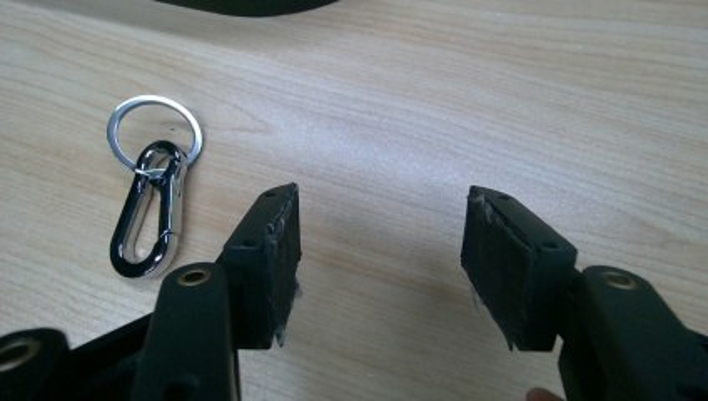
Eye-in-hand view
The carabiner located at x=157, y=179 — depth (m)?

Approximately 0.124 m.

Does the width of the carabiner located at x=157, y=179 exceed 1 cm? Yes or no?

yes

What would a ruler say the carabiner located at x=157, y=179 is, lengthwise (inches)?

Around 1.8 in long.

